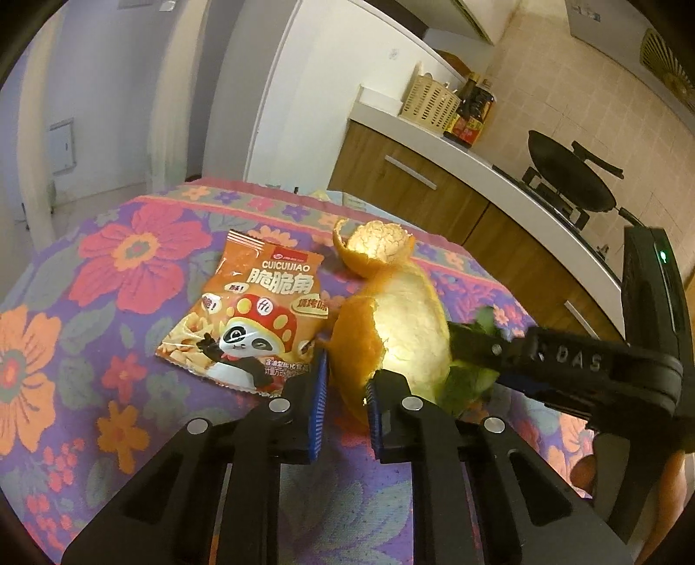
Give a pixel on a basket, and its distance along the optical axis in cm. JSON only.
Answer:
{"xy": [430, 102], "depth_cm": 58.4}

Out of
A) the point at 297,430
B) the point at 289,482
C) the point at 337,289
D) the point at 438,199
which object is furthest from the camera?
the point at 438,199

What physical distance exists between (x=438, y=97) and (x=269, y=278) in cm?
73.4

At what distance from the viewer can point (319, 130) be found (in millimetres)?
555

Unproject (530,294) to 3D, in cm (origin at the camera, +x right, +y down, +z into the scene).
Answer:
(34.9, 1.3, 42.4)

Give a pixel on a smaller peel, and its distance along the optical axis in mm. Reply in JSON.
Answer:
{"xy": [373, 250], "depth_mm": 221}

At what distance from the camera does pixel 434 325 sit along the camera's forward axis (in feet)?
0.437

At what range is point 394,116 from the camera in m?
0.498

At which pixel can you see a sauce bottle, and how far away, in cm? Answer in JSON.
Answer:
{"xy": [471, 115], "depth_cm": 71.4}

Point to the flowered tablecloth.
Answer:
(108, 348)

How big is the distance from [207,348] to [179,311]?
41 mm

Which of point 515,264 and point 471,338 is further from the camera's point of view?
point 515,264

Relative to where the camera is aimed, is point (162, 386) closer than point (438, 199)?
Yes

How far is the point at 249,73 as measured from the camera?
414 millimetres

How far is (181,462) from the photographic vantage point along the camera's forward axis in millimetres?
50

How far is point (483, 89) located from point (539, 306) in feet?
2.620

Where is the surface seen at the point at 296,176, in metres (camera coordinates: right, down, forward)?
(-0.128, -0.278, 0.620)

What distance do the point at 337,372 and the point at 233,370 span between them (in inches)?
2.29

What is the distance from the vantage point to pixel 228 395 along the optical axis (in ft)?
0.408

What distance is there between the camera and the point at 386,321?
11.8 centimetres

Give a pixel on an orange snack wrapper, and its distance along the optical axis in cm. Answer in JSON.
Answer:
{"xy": [256, 313], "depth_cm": 15.5}

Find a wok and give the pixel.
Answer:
(569, 178)

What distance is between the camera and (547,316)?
0.405m
